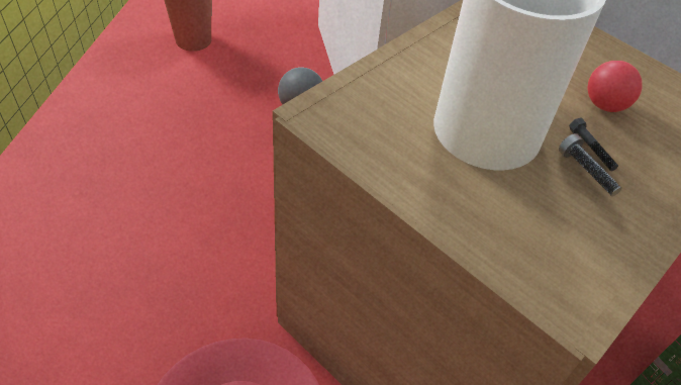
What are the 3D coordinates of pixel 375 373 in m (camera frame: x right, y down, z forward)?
(0.027, 0.142, 0.497)

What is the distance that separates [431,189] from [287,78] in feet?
1.365

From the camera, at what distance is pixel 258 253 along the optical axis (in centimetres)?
64.8

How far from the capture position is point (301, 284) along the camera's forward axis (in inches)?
20.03

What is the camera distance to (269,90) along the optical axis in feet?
2.648

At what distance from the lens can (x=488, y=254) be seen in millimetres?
343

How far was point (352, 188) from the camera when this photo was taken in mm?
375

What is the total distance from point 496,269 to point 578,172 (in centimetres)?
9.7

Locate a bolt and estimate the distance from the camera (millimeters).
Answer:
(592, 142), 395 millimeters

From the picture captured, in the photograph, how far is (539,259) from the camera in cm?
34.3

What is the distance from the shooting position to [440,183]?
37.3 centimetres

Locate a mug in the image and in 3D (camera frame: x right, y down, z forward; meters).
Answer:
(514, 54), at (0.088, -0.070, 0.319)

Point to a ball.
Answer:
(614, 86)

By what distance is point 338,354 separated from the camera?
530 millimetres

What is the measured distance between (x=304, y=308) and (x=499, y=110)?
26.1cm

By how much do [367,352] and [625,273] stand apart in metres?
0.213

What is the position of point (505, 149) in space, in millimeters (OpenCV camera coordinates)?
(97, -25, 369)
